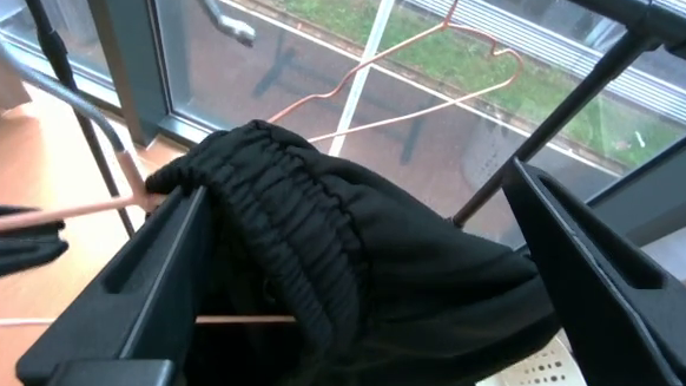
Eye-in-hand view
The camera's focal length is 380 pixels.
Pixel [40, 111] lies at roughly 135 cm from the camera.
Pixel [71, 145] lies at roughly 131 cm from the camera.
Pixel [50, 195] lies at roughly 121 cm from the camera.
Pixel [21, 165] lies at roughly 124 cm from the camera.
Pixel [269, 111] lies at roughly 139 cm from the camera.
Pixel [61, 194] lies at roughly 122 cm from the camera.
